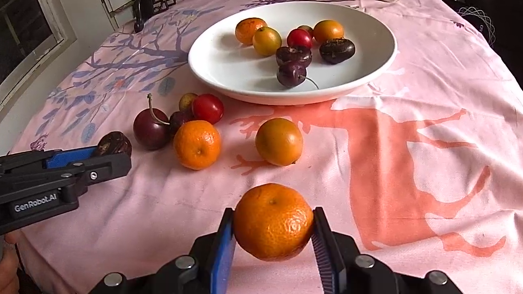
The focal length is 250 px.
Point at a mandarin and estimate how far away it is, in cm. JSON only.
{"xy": [273, 221], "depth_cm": 10.3}
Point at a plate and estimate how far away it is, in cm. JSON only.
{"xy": [218, 70], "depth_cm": 28.8}
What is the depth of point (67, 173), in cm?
10.9
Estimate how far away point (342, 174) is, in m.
0.189
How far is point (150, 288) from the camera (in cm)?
6.6
